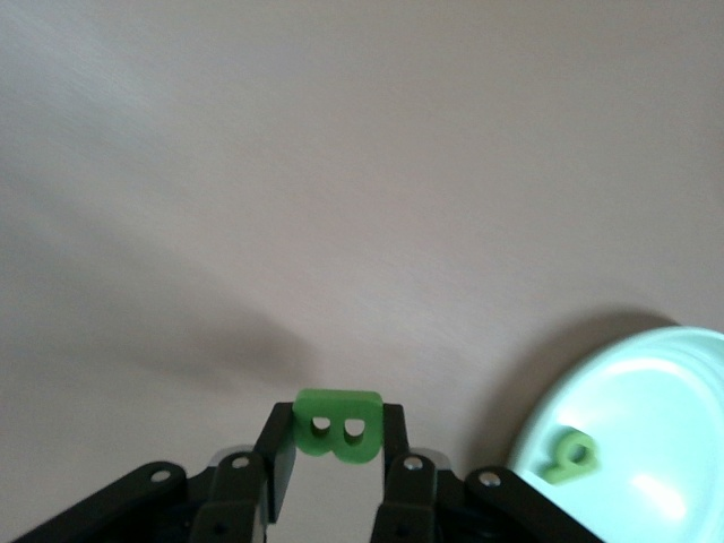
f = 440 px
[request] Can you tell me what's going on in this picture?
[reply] A black two-fingered gripper is holding a green piece shaped like the letter B above a plain, pale surface. To the right, partly out of frame, is a shiny mint-coloured dish with a smaller green piece lying in it. Soft shadows fall across the surface on the left and beside the dish.
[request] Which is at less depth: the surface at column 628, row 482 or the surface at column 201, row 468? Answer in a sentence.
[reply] It looks like the surface at column 201, row 468 is nearer.
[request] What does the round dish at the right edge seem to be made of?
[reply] Smooth, shiny plastic
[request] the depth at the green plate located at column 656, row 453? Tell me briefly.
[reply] Maybe 26.6 centimeters.
